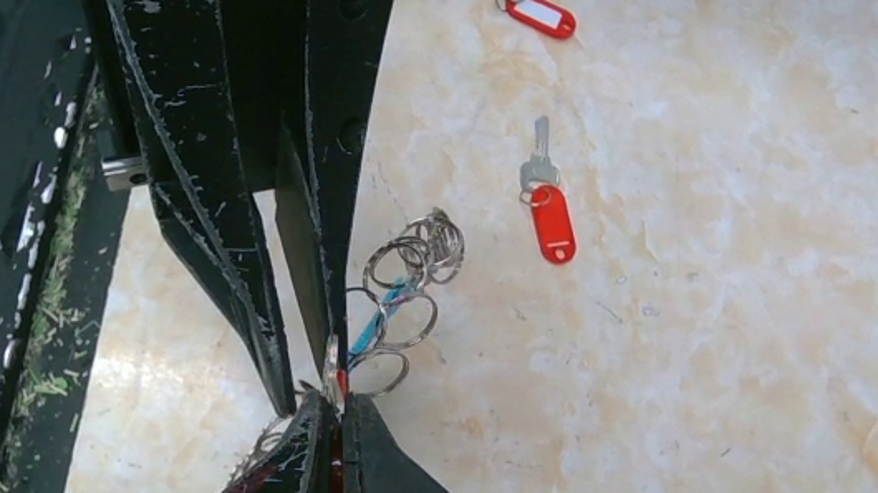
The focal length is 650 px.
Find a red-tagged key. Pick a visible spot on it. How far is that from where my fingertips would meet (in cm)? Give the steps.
Where the fingertips would meet: at (344, 408), depth ≈ 14.9 cm
Red-tagged key: at (535, 12), depth ≈ 41.5 cm
Ahead = object depth − fingertip depth = 41.5 − 14.9 = 26.6 cm
Right of the fingertips ≈ 11.6 cm
Down from the fingertips ≈ -21.8 cm
Distance = √(ahead² + right² + down²) = √(26.6² + 11.6² + (-21.8)²) = 36.3 cm
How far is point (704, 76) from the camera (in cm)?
42.5
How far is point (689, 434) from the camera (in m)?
0.372
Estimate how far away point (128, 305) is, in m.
0.351
